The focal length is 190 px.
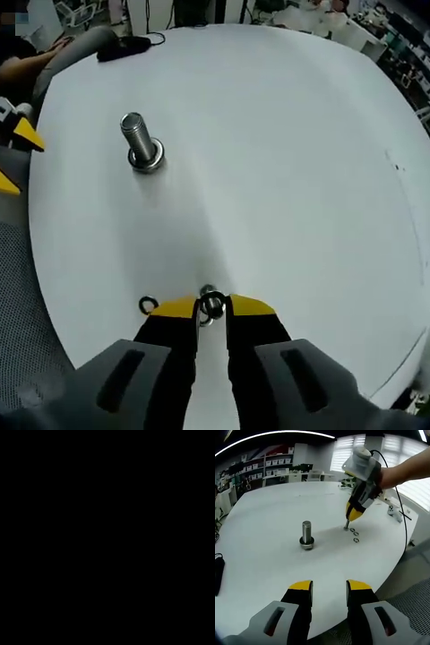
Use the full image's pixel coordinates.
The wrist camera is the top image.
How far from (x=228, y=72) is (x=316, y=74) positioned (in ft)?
0.649

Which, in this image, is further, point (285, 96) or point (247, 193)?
point (285, 96)

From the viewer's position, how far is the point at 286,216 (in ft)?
0.603

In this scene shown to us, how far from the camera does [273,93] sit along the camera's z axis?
22.7 centimetres

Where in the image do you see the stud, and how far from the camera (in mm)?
[141,139], 133 mm

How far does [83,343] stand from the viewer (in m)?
0.131

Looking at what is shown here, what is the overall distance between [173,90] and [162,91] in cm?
1.5

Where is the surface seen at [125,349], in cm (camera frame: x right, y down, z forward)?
(-3.2, 5.0, 5.0)

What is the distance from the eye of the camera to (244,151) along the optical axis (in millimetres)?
197

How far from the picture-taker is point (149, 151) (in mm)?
154

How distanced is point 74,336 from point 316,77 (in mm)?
558

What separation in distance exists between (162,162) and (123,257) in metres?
0.099

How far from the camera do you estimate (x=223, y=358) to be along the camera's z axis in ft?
0.477

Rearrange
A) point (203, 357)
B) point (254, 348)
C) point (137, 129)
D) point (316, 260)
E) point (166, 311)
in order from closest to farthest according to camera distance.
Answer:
point (254, 348) → point (166, 311) → point (137, 129) → point (203, 357) → point (316, 260)

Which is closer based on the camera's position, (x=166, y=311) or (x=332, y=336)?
(x=166, y=311)

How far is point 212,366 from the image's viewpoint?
142mm

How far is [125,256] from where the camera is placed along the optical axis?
0.527 ft

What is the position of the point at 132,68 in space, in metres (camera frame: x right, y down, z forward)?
(-0.137, -0.249, 0.224)
